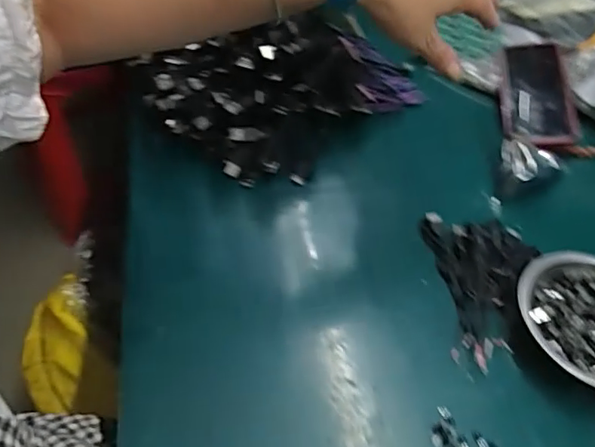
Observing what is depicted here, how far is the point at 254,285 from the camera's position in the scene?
1.565 feet

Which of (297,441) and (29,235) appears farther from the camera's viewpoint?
(29,235)

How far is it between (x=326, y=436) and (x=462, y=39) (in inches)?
24.18

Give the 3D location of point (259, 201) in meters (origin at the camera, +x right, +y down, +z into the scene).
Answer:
(-0.038, -0.022, 0.540)

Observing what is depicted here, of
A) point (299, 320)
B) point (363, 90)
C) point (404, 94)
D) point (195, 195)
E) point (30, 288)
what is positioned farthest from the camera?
point (30, 288)

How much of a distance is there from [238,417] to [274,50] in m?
0.34

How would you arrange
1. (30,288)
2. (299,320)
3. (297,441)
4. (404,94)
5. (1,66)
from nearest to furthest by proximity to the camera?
(1,66), (297,441), (299,320), (404,94), (30,288)

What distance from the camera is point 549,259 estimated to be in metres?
0.47

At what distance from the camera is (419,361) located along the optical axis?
0.43 meters

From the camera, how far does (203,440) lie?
1.273 ft

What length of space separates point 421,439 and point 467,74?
1.633 feet

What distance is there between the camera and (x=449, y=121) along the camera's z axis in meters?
0.68

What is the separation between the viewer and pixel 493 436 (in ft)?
1.29

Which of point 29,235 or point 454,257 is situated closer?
point 454,257

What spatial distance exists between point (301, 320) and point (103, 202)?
986 millimetres

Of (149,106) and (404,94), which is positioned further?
(404,94)

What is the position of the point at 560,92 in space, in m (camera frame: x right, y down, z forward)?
(0.348, -0.173, 0.669)

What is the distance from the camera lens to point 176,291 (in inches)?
18.40

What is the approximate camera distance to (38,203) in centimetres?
129.0

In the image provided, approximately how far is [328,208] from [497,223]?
0.17 meters

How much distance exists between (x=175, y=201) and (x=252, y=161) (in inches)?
3.52

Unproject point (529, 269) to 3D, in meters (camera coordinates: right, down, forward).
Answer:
(0.207, 0.041, 0.454)

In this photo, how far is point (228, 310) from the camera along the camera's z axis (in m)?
0.46
